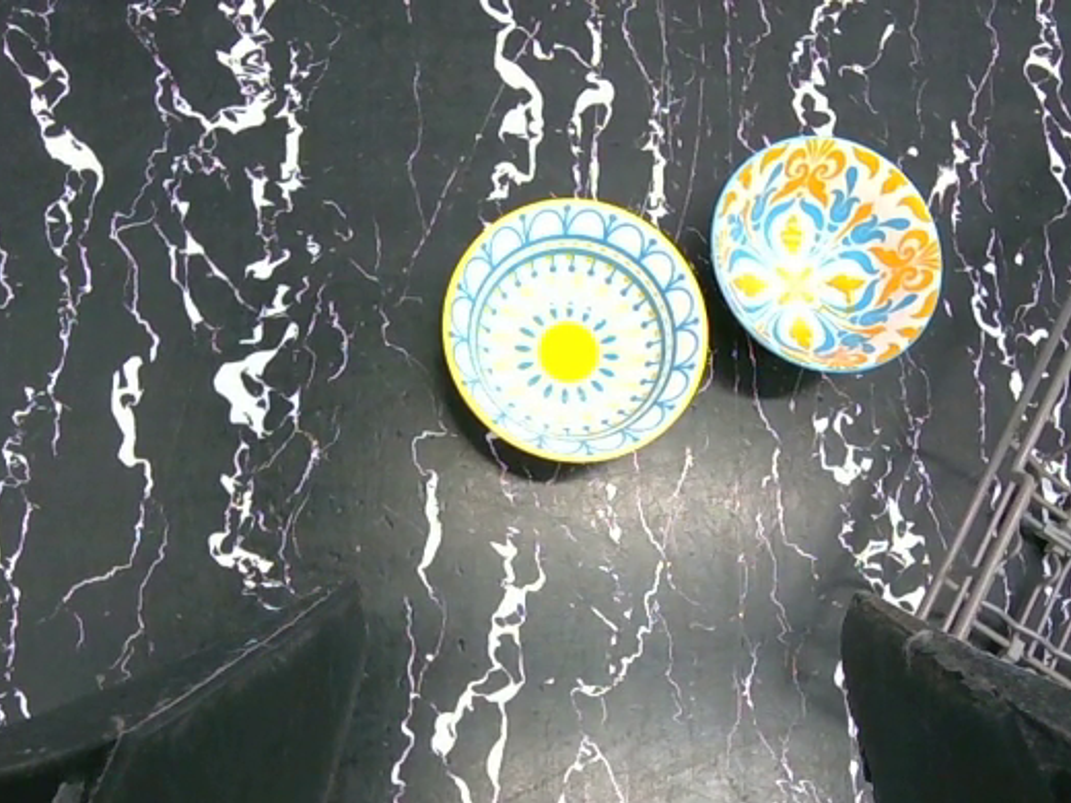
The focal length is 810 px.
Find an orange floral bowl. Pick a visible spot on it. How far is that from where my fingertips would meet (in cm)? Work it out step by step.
Where the fingertips would meet: pixel (599, 602), depth ≈ 14.9 cm
Orange floral bowl: pixel (822, 231), depth ≈ 44.0 cm
Forward = object depth - fingertip depth = 44.0 - 14.9 = 29.1 cm
Right of the fingertips ≈ 11.9 cm
Down from the fingertips ≈ -16.5 cm
Straight-line distance = √(forward² + right² + down²) = √(29.1² + 11.9² + (-16.5)²) = 35.5 cm
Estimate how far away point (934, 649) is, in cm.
10.9
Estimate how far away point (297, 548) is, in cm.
39.0
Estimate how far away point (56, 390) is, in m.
0.375
